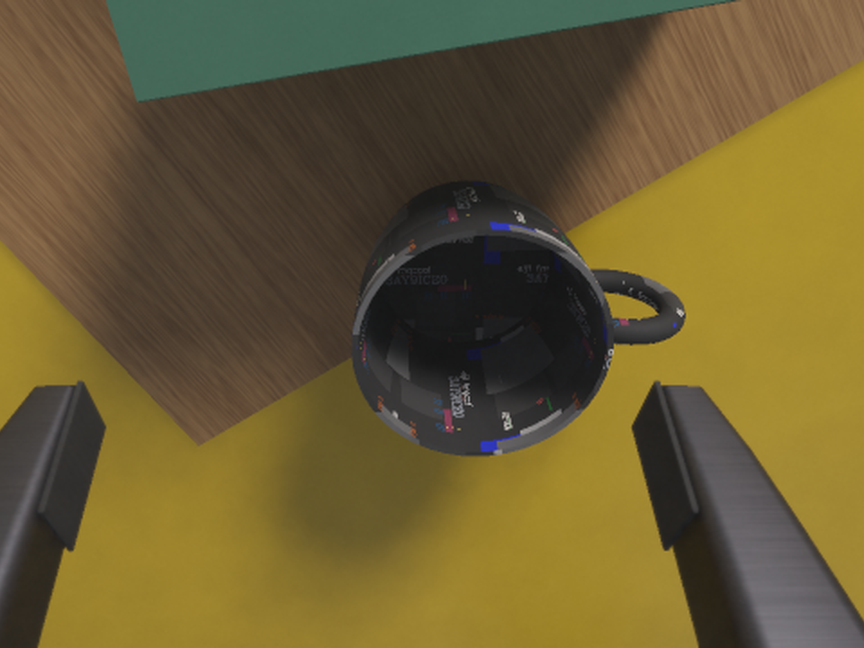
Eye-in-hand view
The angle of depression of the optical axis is 62°.
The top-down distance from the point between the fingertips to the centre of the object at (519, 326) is 7.4 cm.
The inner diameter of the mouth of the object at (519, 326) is 8.9 cm.
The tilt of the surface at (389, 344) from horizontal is 83°.
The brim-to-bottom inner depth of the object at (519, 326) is 7.6 cm.
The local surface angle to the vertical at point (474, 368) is 8°.
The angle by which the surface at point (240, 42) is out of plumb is 90°.
